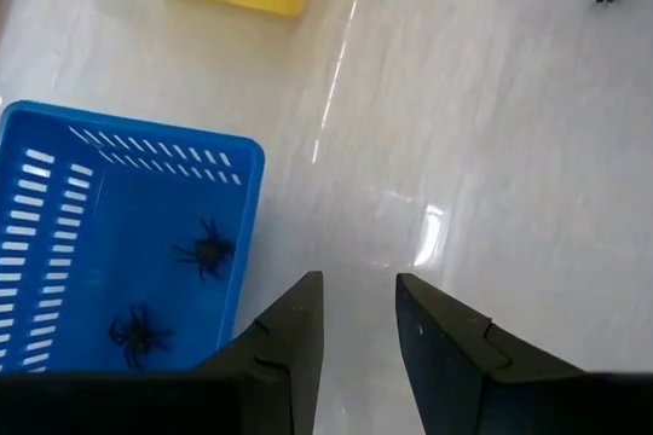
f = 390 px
Poking the black spider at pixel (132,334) so it moves away from the image's vertical centre line: right or left side?
Answer: Right.
If a tool sits on the right side of the black spider in the camera's view and pushes it sideways, will the black spider move away from the gripper?
Answer: Yes.
